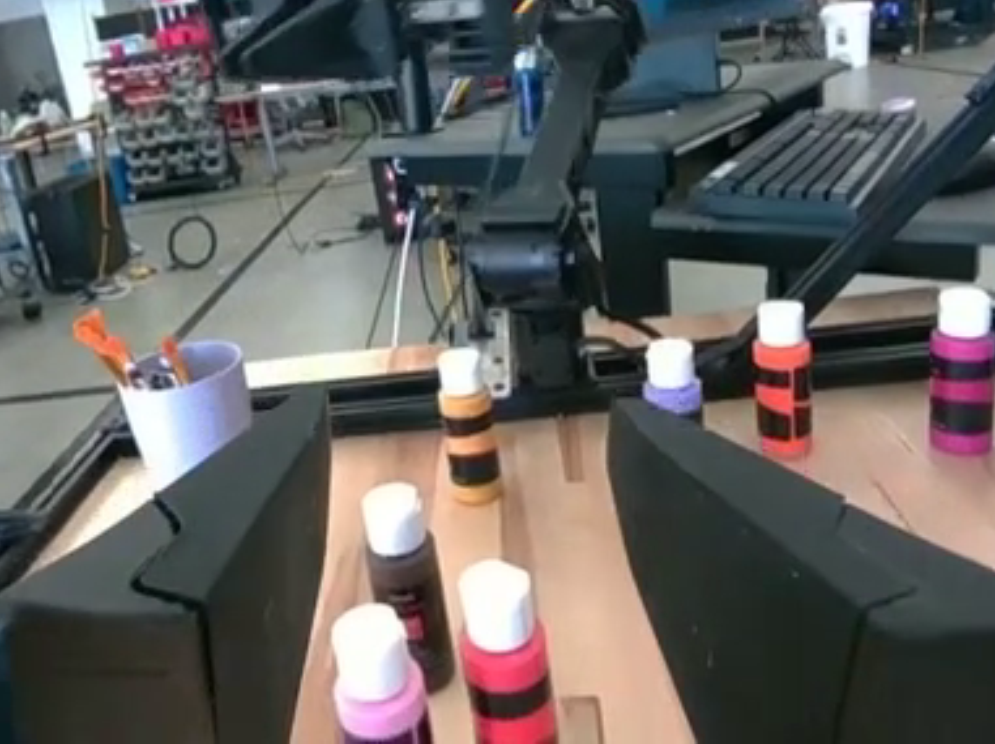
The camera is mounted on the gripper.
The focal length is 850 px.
Query: Robot, how far up or down in your own frame do you need to shift to line up with the cap at (494, 586) (inches)?
Result: down: 6.3 inches
Query: right shift needed to reach the cap at (494, 586)? (Y/N)
Result: Y
Query: 3 inches forward along the gripper axis — would that still leave it short of the pink bottle at (377, 674)? (Y/N)
Result: Y
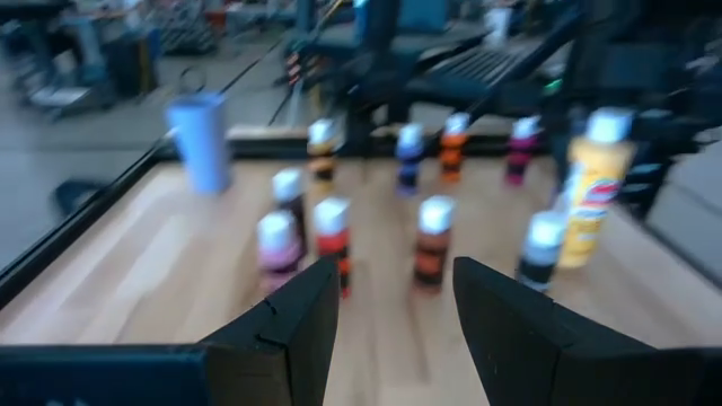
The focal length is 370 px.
Query: right shift needed to reach the white cap at (437, 209)? (Y/N)
Result: Y
Query: 4 inches forward along the gripper axis — would that still leave it short of the large yellow white-capped bottle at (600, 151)? (Y/N)
Result: Y
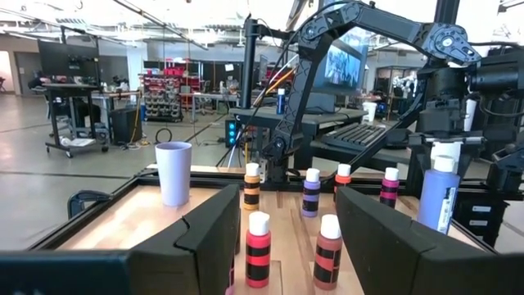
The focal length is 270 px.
Query: right shift needed to reach the white cap at (259, 217)? (Y/N)
Result: N
Query: 20 inches forward along the gripper axis — would that still leave it short of the white cap at (259, 217)? (Y/N)
Result: N
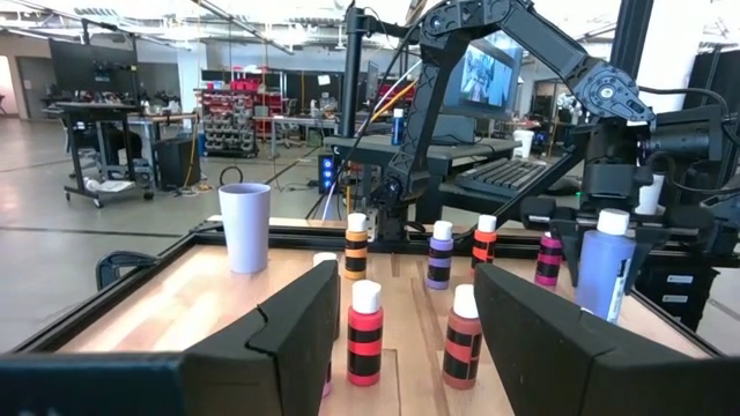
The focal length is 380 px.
Query: right shift needed to reach the white cap at (365, 289)? (Y/N)
Result: N
Query: 5 inches forward along the gripper axis — would that still leave it short of the white cap at (365, 289)? (Y/N)
Result: Y
